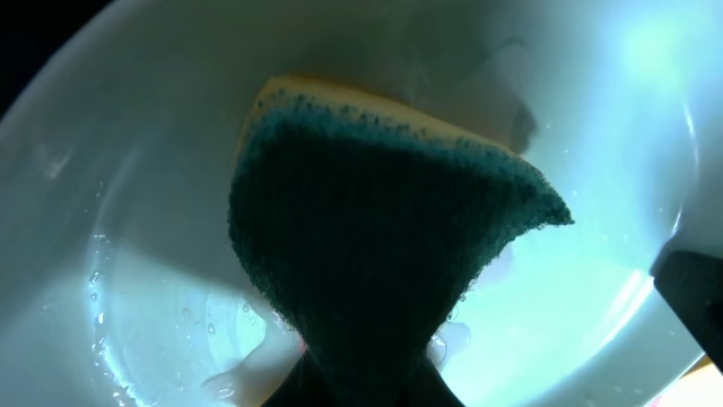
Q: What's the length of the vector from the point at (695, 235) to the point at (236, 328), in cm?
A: 13
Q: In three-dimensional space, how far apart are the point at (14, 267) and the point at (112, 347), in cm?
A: 3
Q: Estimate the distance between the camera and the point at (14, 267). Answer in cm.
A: 7
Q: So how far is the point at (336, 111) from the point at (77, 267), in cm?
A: 6
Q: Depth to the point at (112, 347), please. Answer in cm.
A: 9
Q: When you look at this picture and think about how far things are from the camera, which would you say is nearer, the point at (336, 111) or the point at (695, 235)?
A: point at (336, 111)
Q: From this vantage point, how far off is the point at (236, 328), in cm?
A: 9
